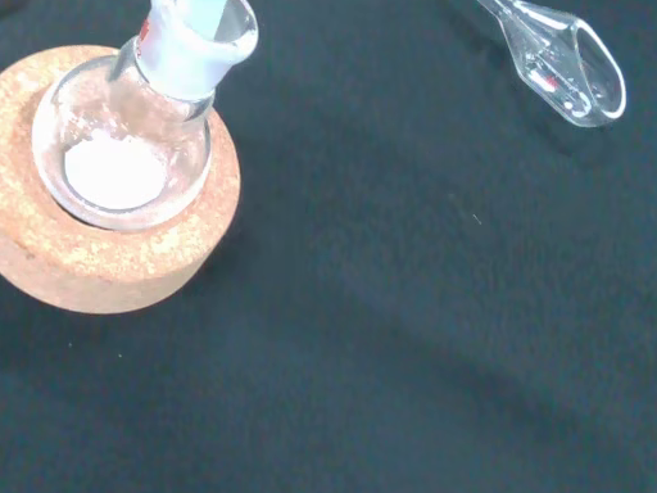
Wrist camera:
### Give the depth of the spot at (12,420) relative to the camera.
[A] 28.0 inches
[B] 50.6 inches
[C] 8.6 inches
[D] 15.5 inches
C

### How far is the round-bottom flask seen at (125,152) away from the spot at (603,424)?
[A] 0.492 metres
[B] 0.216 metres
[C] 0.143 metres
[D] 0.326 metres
B

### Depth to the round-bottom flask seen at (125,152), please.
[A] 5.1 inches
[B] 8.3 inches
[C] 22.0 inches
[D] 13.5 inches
B

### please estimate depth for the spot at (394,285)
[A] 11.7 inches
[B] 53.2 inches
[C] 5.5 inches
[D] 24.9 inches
A

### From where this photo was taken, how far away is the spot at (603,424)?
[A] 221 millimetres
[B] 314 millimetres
B

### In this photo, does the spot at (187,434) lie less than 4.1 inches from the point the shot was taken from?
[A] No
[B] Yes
A

